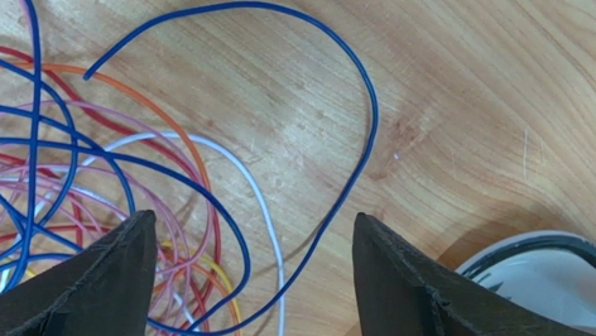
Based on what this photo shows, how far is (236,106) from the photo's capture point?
18.2cm

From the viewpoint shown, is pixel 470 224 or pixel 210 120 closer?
pixel 210 120

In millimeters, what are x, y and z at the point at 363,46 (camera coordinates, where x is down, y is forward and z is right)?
(-41, 184, 21)

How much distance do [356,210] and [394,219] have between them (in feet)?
0.056

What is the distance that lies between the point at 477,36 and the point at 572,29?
0.037 meters

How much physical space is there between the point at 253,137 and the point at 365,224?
6.3cm

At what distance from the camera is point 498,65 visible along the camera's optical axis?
0.655ft

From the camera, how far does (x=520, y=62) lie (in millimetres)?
201

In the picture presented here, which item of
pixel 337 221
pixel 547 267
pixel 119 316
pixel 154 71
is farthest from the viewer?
pixel 547 267

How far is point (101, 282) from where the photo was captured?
9.4 centimetres

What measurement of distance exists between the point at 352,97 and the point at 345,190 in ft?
0.117

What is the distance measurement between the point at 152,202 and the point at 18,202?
4.4cm

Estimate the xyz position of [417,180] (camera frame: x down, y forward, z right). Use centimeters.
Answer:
(0.4, 21.2, 4.5)

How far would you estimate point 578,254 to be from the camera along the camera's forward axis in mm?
225

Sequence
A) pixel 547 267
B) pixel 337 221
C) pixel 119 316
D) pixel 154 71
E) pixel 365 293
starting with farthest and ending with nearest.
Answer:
pixel 547 267, pixel 337 221, pixel 154 71, pixel 365 293, pixel 119 316

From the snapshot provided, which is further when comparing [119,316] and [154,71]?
[154,71]

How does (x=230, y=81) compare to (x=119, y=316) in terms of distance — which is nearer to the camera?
(x=119, y=316)

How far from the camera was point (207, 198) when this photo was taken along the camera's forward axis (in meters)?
0.191

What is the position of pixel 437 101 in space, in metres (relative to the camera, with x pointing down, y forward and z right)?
(-0.024, 0.200, 0.050)

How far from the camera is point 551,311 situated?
254 mm

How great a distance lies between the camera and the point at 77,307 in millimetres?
82

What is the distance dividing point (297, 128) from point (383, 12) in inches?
1.89

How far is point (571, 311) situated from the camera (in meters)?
0.254
